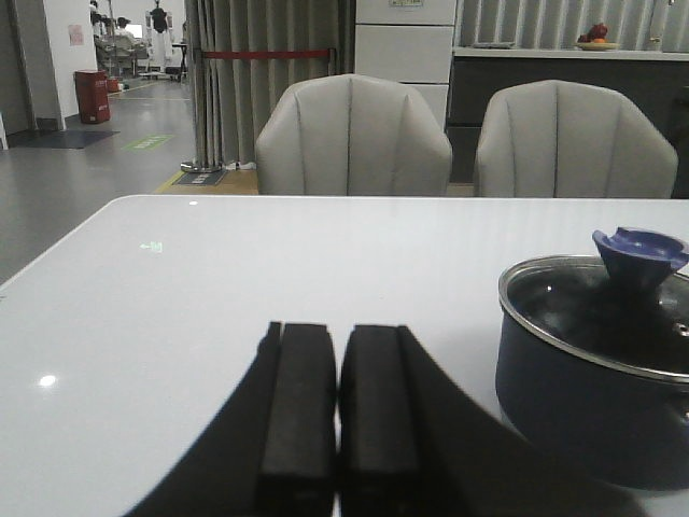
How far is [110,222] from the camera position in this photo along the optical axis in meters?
0.75

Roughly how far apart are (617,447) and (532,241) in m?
0.44

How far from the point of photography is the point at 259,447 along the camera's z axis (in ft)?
0.25

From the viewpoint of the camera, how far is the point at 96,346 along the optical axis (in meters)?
0.46

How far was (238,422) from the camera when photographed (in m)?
0.08

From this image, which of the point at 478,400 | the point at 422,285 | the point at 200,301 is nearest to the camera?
the point at 478,400

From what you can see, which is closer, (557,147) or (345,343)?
(345,343)

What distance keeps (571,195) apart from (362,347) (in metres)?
1.36

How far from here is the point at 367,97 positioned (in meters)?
1.33

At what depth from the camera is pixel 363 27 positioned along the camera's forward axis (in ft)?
9.60

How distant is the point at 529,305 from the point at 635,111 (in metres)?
1.13

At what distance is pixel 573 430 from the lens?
32.8 centimetres

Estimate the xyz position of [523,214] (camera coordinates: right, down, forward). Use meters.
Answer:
(0.282, -0.031, 0.837)

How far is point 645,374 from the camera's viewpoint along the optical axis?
0.29 meters

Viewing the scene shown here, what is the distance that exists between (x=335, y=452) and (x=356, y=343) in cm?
2.9

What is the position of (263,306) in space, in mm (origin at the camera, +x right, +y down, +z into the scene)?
(-84, 73, 540)

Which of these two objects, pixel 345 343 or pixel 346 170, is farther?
pixel 346 170

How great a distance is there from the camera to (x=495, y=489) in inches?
2.67

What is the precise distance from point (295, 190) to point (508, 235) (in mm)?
662

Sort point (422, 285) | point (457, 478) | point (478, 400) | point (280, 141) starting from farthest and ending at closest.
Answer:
point (280, 141)
point (422, 285)
point (478, 400)
point (457, 478)

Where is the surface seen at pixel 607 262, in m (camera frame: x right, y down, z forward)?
(0.172, 0.018, 0.348)

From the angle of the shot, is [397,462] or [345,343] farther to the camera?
[345,343]

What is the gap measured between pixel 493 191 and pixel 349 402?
4.008ft
